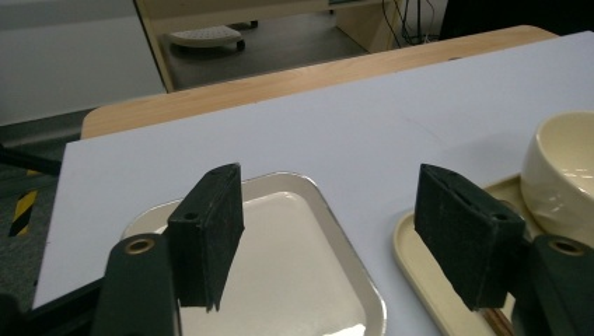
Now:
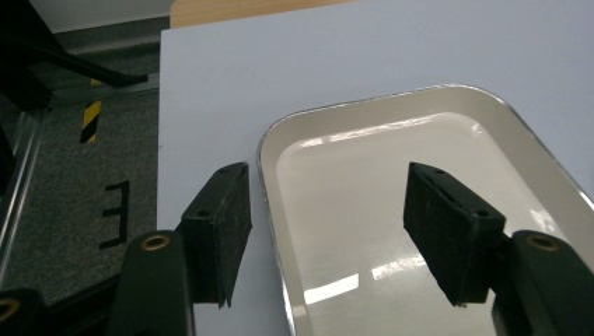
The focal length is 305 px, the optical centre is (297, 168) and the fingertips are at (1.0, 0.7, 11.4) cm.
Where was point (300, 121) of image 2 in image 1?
[160, 212]
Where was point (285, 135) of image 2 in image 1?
[146, 224]
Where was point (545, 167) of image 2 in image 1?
[335, 231]
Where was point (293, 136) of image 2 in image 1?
[154, 225]
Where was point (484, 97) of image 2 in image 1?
[300, 179]
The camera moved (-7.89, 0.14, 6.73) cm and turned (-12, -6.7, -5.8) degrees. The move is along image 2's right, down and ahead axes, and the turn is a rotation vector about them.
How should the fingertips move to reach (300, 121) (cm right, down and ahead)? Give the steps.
Same point in image 1: (160, 212)
Lens distortion: small
With the camera's turn undone = (160, 212) rotated by (12, 6.7, 5.8) degrees = (201, 136)
Disparity in x = 201 - 300 = -99 px
Pixels from centre = 201 - 297 = -96 px
Depth = (focal length × move right - pixels from centre × move ahead) / disparity = (305 × (-7.89) - (-96) × 6.73) / (-99) = (-2406.45 - (-646.08)) / (-99) = -1760.37 / (-99) = 17.8 cm
Right of the camera = (x - centre x) × depth / focal length = (300 - 297) × 17.8 / 305 = 0.2 cm
Down from the camera = (y - centre y) × depth / focal length = (121 - 168) × 17.8 / 305 = -2.7 cm
Offset = (right, down, depth) - fingertips = (0.2, -2.7, 17.8) - (1.0, 0.7, 11.4) = (-0.8, -3.4, 6.4) cm
If I closed now, would that point be between the fingertips? no
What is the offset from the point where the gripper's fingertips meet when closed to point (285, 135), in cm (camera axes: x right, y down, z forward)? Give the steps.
Same point in image 1: (146, 224)
Lens distortion: small
With the camera's turn undone = (146, 224) rotated by (12, 6.7, 5.8) degrees = (188, 146)
Disparity in x = 188 - 285 = -97 px
Pixels from centre = 188 - 297 = -109 px
Depth = (focal length × move right - pixels from centre × move ahead) / disparity = (305 × (-7.89) - (-109) × 6.73) / (-97) = (-2406.45 - (-733.57)) / (-97) = -1672.88 / (-97) = 17.2 cm
Right of the camera = (x - centre x) × depth / focal length = (285 - 297) × 17.2 / 305 = -0.7 cm
Down from the camera = (y - centre y) × depth / focal length = (135 - 168) × 17.2 / 305 = -1.9 cm
Offset = (right, down, depth) - fingertips = (-0.7, -1.9, 17.2) - (1.0, 0.7, 11.4) = (-1.7, -2.6, 5.8) cm
If I closed now, would that point be between the fingertips? no
